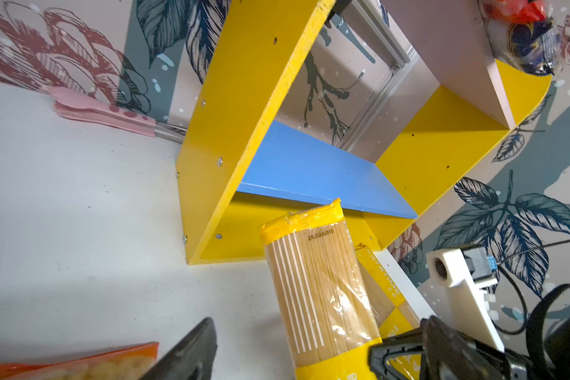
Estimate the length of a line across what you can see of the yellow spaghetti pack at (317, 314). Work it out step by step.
Physical size ≈ 7.9 cm
Opposite edges: (284, 324), (368, 300)
Size in the image = sqrt((368 - 284)^2 + (324 - 300)^2) = 87 px
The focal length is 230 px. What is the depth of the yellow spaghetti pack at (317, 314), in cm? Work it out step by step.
Depth = focal length * physical size / size in the image = 230 * 7.9 / 87 = 20.9 cm
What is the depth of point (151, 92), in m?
0.461
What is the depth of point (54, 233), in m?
0.241
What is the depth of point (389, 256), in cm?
66.5
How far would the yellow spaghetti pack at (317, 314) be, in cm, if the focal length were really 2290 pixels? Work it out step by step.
Depth = focal length * physical size / size in the image = 2290 * 7.9 / 87 = 207.9 cm
